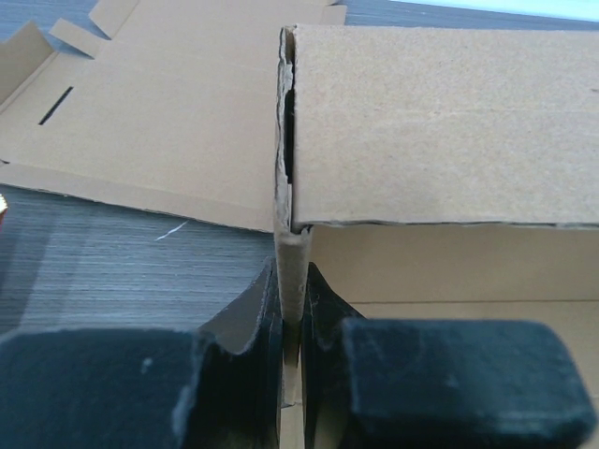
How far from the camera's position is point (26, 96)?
0.296 meters

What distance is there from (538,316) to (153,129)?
306 mm

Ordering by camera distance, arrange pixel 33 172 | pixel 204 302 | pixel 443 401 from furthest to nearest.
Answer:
pixel 33 172
pixel 204 302
pixel 443 401

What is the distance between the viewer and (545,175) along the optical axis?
0.075 m

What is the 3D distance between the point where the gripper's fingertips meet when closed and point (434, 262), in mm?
75

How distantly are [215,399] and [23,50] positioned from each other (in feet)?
1.249

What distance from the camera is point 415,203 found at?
0.230ft

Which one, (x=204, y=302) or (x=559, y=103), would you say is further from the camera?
(x=204, y=302)

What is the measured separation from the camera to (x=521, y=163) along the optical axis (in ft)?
0.249

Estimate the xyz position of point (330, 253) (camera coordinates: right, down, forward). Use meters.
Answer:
(0.014, 0.013, 0.168)

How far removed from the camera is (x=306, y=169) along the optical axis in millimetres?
72

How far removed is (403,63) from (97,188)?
0.763ft

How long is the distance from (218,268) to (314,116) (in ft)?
0.595

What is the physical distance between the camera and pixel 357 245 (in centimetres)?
16.1

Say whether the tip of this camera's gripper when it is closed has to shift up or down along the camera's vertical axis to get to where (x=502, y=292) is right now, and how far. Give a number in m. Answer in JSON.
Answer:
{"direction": "down", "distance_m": 0.021}

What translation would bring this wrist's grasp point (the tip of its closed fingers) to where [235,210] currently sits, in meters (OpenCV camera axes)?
(-0.042, -0.030, 0.107)

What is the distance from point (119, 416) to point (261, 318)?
0.058 metres

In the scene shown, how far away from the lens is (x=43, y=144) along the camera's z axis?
0.273m

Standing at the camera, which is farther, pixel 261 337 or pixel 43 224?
pixel 43 224

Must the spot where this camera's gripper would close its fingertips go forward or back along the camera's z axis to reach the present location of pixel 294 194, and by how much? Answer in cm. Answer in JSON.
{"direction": "back", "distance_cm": 7.9}

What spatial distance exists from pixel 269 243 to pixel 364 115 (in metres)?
0.184

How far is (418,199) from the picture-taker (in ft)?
0.231

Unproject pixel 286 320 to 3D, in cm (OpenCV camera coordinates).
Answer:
(-0.4, 2.5, 9.7)

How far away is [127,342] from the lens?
0.110 feet

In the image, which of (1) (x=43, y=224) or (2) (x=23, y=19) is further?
(2) (x=23, y=19)

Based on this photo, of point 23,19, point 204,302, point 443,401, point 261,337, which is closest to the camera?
point 443,401

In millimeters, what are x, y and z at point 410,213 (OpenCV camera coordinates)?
(21, -2, 69)
